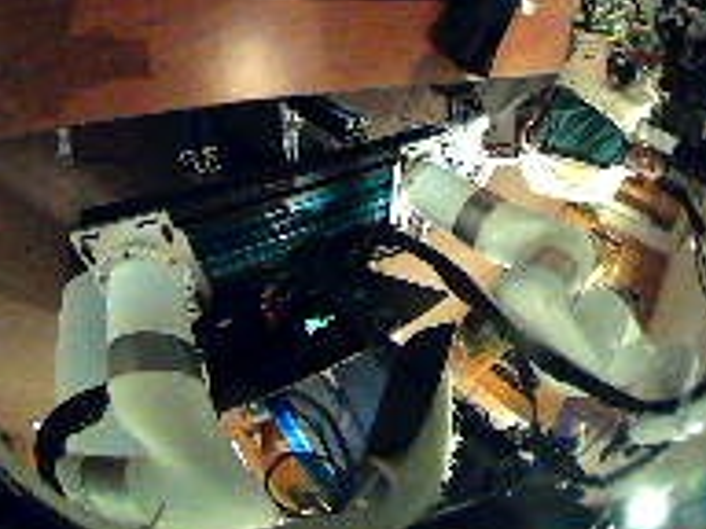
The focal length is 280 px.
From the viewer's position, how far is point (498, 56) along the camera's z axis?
0.337 metres

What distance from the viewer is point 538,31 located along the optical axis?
0.358 metres

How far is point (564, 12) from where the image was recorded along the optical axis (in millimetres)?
373

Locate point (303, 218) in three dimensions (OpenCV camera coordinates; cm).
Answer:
(-7.1, -6.3, 40.6)

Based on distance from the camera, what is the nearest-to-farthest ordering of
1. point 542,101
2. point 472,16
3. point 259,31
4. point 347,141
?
1. point 259,31
2. point 472,16
3. point 347,141
4. point 542,101

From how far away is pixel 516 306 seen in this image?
12.22 inches

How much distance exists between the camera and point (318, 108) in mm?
431

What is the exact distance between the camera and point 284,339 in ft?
1.499

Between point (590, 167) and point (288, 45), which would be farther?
point (590, 167)

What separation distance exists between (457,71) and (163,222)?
1.423 ft

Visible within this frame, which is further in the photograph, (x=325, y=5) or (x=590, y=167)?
(x=590, y=167)

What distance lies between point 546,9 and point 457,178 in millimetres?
438

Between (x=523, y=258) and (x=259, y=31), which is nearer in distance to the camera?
(x=259, y=31)

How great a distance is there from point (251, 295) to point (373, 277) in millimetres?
224

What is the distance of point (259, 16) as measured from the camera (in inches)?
6.01

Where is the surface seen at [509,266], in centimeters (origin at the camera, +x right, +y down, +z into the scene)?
(21.4, 1.9, 38.0)

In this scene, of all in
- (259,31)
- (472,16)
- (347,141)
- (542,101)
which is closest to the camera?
(259,31)

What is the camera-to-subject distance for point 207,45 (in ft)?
0.500

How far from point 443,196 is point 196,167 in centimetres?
35.6

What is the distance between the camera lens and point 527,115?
2.722 ft

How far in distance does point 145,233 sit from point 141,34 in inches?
8.73

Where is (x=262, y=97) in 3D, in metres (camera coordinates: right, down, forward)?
(-0.083, -0.139, 0.208)

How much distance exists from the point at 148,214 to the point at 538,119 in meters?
1.161
